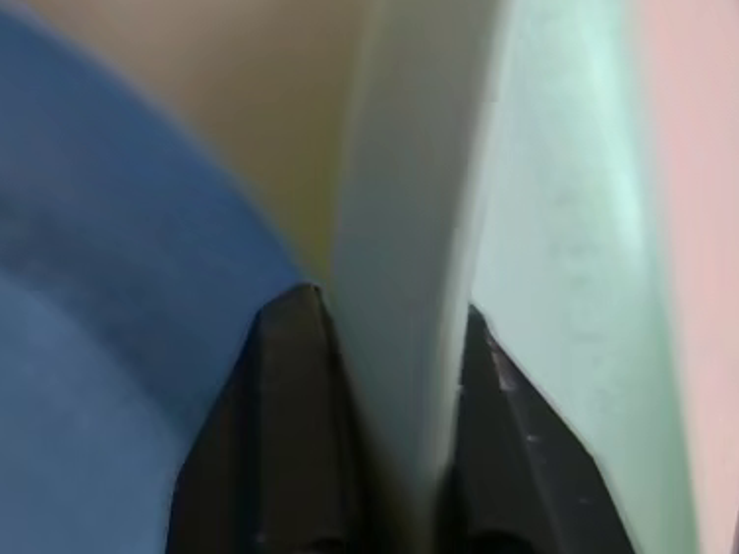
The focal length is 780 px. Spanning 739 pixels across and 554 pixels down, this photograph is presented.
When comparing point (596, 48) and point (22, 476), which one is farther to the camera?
point (596, 48)

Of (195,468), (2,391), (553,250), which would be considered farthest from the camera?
(553,250)

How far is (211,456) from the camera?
0.064 metres

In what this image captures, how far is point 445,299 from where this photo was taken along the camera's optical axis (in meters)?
0.067

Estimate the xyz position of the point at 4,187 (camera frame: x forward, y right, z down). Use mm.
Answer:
(103, -51, -12)

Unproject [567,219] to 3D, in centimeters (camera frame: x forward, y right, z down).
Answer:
(20.4, 4.9, -1.5)

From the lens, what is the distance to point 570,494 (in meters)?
0.064

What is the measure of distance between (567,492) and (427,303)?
0.061ft

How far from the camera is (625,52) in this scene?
0.236 meters

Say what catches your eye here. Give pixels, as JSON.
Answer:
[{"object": "green plate", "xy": [535, 181]}]

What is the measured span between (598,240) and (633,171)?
1.36 inches

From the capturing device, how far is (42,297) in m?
0.111

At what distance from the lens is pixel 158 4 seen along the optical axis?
13.5cm

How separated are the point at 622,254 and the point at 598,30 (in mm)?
62

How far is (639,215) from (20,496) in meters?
0.191

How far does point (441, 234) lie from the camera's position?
68mm

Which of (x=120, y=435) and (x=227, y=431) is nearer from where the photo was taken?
(x=227, y=431)

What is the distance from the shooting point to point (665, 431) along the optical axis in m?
0.261
